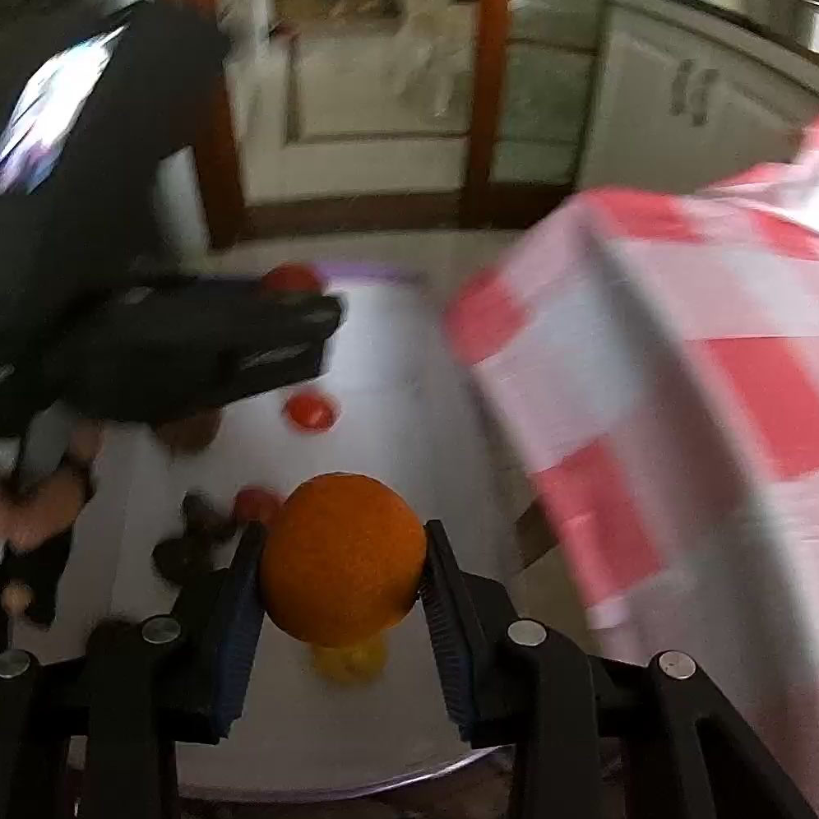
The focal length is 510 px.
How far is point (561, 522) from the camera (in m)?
0.175
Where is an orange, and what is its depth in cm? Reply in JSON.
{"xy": [344, 562], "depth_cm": 9.6}
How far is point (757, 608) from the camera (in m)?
0.099
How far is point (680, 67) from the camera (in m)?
0.658
